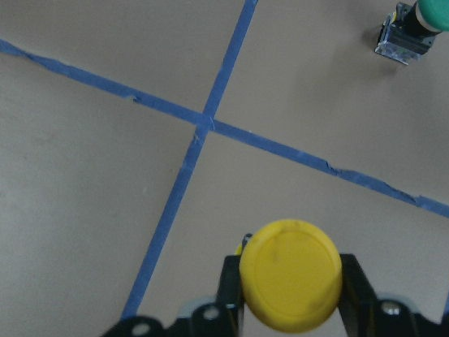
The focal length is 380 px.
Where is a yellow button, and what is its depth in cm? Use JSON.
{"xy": [289, 261], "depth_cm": 14.3}
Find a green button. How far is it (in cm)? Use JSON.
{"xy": [444, 0], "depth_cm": 25.7}
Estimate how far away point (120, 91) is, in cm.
29.6
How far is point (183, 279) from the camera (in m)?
0.285
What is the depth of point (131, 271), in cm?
28.2
